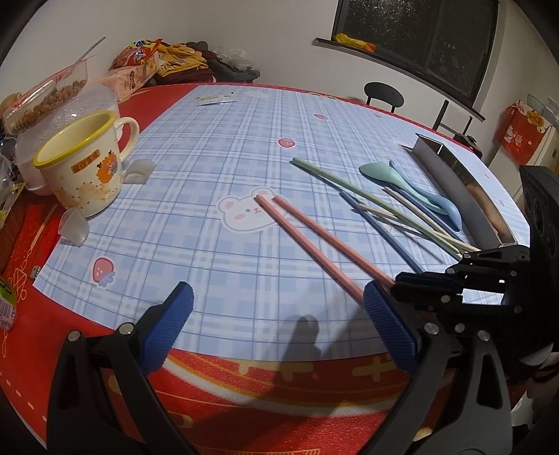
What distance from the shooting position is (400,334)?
0.227 feet

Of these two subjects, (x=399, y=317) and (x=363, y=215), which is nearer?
(x=399, y=317)

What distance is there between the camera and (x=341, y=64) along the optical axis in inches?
38.94

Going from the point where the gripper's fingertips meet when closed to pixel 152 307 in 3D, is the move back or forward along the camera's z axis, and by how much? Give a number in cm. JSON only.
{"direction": "back", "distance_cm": 5.0}

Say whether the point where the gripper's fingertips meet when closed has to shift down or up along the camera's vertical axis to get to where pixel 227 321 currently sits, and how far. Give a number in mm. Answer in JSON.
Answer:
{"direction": "down", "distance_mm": 30}

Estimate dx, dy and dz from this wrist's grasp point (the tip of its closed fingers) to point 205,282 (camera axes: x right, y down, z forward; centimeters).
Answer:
(-5.4, 0.8, 1.6)

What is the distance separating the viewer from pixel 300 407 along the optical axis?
0.321 feet

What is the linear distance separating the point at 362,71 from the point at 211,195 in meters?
1.347

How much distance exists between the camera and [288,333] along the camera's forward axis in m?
0.132

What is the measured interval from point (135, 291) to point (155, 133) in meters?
0.261

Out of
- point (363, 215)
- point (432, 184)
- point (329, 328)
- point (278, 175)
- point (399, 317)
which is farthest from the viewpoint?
point (432, 184)

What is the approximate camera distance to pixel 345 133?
355mm

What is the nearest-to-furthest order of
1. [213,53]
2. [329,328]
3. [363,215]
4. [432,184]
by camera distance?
[329,328]
[363,215]
[432,184]
[213,53]

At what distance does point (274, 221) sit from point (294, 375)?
12.9 cm

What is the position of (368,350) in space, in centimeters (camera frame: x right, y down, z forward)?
(6.4, 9.1, 12.6)

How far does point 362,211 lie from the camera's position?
0.716 ft

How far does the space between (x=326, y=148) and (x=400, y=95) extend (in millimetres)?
1064

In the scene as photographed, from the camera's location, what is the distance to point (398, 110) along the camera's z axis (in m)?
1.179

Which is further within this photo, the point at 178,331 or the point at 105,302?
the point at 105,302

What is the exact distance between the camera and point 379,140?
1.210 feet

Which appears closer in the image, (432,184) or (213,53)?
(432,184)

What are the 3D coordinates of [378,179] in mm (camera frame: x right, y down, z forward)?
(130, -60, 258)

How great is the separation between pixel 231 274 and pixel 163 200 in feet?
0.355

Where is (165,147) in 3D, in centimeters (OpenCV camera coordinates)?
(-15.8, -10.7, 25.5)

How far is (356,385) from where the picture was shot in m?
0.109

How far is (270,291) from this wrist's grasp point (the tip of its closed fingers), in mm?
25

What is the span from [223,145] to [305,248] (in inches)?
7.21
